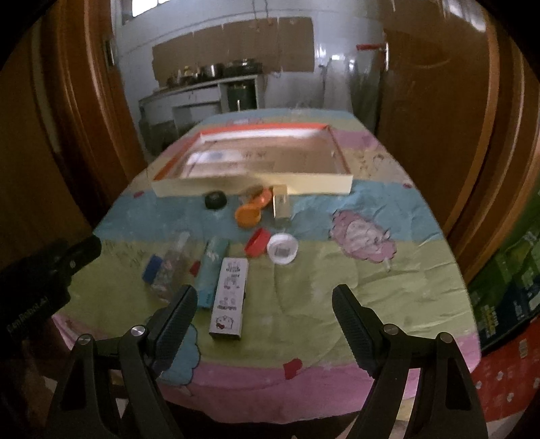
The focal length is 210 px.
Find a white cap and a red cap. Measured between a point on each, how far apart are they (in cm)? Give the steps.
White cap: at (282, 247), depth ≈ 20.4 cm
Red cap: at (255, 246), depth ≈ 19.8 cm
Difference across the image ≈ 2.6 cm
Depth difference = 20.4 - 19.8 = 0.6 cm
Distance = sqrt(difference across the image^2 + depth difference^2) = sqrt(2.6^2 + 0.6^2) = 2.7 cm
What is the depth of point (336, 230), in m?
0.226
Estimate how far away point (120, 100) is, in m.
0.284
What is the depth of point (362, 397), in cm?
10.7
